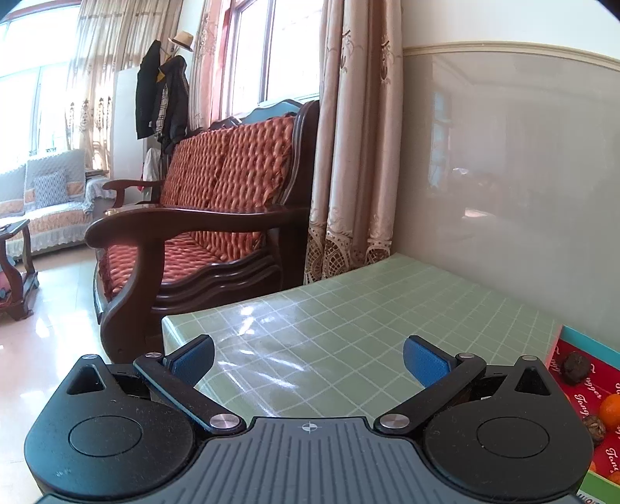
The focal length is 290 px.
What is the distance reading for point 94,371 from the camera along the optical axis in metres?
0.072

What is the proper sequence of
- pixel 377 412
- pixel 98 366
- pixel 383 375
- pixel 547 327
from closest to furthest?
pixel 98 366
pixel 377 412
pixel 383 375
pixel 547 327

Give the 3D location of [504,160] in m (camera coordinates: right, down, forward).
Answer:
(0.396, -0.219, 0.464)

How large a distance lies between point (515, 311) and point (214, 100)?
73.27 inches

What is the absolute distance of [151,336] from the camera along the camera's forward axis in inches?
22.83

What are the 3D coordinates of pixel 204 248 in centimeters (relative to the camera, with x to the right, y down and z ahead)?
(-42.0, -7.6, 109.7)

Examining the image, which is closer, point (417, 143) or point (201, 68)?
point (417, 143)

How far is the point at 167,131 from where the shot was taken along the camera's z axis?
1674 mm

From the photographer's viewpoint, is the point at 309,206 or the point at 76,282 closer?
the point at 309,206

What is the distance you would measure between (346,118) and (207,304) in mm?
537

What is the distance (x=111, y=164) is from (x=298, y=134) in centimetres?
245.6

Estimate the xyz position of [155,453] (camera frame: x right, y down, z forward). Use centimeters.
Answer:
(-3.2, 3.8, 4.4)

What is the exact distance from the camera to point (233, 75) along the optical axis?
1.454 meters

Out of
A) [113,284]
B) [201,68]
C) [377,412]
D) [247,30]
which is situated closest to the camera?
[377,412]

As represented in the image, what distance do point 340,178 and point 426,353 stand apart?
56.3cm

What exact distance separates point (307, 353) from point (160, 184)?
1984 mm

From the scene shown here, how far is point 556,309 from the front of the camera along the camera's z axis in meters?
0.416

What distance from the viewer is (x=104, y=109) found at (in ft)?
7.143

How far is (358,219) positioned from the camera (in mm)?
670

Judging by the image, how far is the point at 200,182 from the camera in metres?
1.219

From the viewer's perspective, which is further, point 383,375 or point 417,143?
point 417,143

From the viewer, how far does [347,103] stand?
1.855 feet

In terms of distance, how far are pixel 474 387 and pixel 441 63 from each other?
72.3 cm
